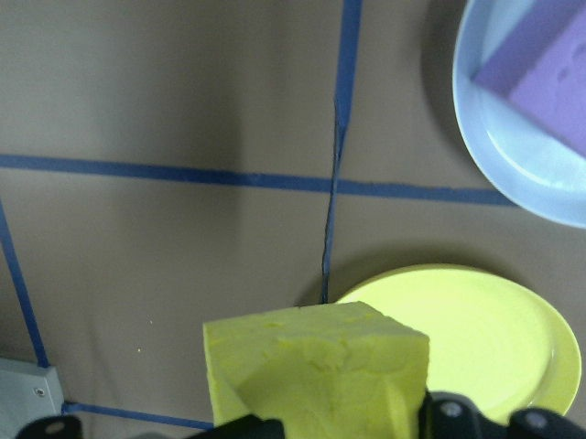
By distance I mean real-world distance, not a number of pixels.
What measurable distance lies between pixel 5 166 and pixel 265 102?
0.693ft

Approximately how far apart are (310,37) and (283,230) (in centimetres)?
13.1

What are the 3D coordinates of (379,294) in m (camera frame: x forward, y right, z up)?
(0.318, 0.062, -0.057)

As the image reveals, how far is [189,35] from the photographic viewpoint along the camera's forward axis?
26.0 centimetres

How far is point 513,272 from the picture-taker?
0.30m

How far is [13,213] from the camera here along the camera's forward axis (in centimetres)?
34.0

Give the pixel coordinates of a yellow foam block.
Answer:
[316,365]

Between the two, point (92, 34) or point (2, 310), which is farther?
point (2, 310)

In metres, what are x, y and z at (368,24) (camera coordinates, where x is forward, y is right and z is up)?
(0.246, 0.042, 0.113)

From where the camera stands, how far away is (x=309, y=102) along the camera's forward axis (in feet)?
0.87

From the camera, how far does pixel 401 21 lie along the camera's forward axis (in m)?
0.24

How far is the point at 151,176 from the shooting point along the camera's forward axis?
11.83 inches

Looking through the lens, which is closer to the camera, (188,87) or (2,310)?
(188,87)

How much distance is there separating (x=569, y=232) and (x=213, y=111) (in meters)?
0.25

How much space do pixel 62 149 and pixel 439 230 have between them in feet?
0.91

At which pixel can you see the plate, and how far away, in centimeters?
[476, 347], 33.2 centimeters

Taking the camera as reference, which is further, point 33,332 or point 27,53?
point 33,332

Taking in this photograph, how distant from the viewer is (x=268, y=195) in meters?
0.30

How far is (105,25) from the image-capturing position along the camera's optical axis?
26.1 centimetres
